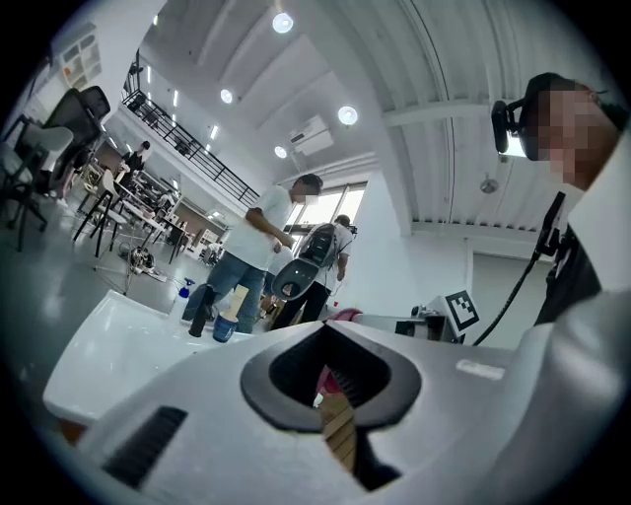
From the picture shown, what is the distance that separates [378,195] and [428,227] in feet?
4.780

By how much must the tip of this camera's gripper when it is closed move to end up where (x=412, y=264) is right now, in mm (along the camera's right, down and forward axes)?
(1498, 210, 2096)

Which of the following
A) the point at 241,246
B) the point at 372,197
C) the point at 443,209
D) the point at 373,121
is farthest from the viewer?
the point at 372,197

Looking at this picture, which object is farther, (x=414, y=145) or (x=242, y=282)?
(x=414, y=145)

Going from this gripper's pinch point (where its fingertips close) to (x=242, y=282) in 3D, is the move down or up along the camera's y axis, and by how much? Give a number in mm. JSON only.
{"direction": "down", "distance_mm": 173}

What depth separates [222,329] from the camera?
1.359ft

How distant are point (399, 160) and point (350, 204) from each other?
8.414 ft

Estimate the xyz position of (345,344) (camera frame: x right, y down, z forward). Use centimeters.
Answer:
(1.5, 5.9, 8.1)

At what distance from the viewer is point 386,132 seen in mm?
1204

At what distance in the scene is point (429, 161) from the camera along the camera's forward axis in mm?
1449

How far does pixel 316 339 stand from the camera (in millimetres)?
89

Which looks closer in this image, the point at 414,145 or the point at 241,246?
the point at 241,246

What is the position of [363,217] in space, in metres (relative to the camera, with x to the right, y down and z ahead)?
(0.971, -0.722, 3.288)

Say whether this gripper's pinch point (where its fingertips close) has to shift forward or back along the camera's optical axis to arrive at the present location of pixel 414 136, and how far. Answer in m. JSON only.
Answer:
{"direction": "forward", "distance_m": 1.169}

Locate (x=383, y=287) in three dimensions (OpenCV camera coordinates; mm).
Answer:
(1032, 644, 2317)

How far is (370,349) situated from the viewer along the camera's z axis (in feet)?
0.221

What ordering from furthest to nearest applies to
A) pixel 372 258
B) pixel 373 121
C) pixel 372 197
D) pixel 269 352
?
1. pixel 372 197
2. pixel 372 258
3. pixel 373 121
4. pixel 269 352

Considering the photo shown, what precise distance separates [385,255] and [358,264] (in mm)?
549

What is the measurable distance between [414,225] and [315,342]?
2975 millimetres

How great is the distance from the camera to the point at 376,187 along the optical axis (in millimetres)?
3466

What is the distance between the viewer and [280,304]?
2.575 metres

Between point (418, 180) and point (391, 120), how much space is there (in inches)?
39.19

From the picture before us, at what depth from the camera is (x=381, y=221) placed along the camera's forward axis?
2949 millimetres

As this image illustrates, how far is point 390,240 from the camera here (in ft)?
8.656

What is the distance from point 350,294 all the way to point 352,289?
97 mm

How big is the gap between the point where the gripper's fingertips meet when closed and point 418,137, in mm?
2074

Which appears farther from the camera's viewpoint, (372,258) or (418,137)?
(372,258)
